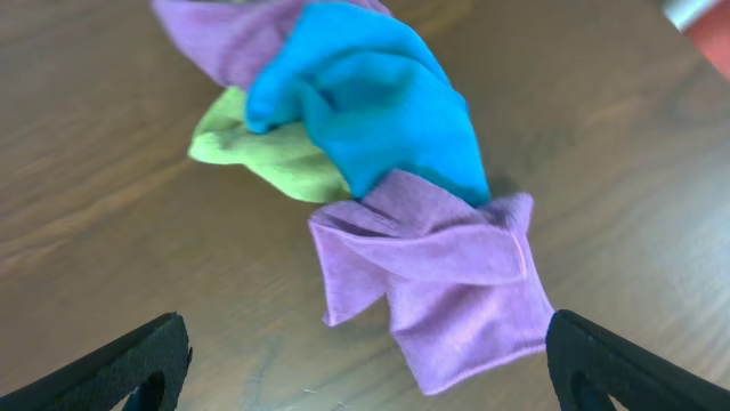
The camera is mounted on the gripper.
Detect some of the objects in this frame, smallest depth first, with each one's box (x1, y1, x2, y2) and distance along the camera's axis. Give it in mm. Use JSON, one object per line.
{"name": "green cloth", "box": [188, 87, 351, 203], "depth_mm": 299}
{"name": "purple cloth", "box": [310, 170, 553, 395], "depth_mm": 318}
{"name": "blue cloth", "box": [245, 3, 489, 207], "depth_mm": 322}
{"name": "purple cloth", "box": [153, 0, 390, 90], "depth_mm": 329}

